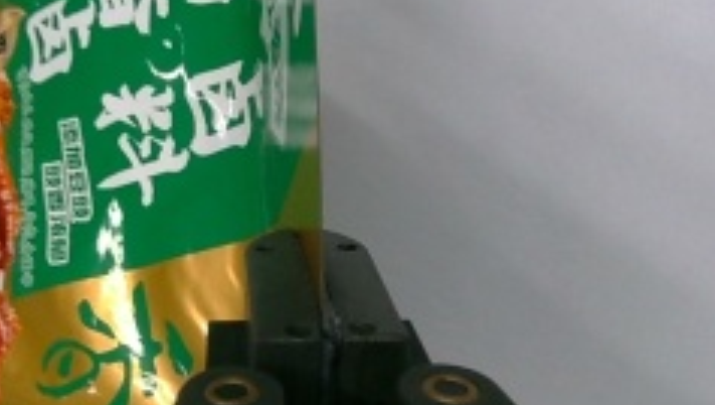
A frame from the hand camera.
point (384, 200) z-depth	7.1 inches
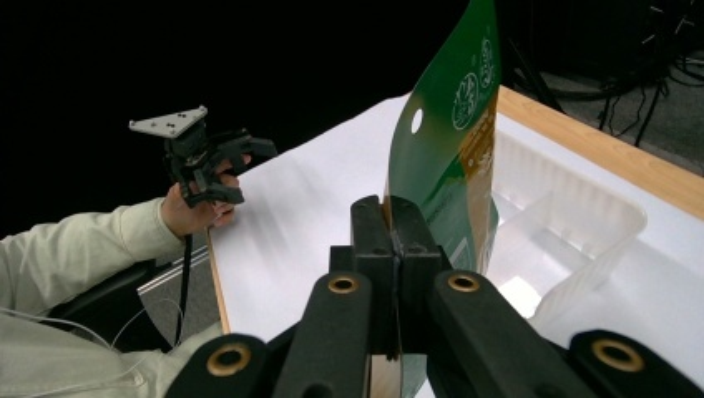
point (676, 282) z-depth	13.2 inches
